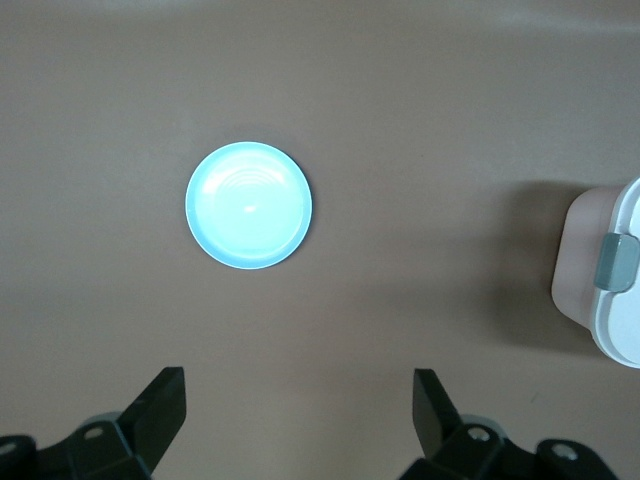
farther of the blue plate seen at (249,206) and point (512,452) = the blue plate seen at (249,206)
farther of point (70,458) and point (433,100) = point (433,100)
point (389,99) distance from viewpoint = 56.1 centimeters
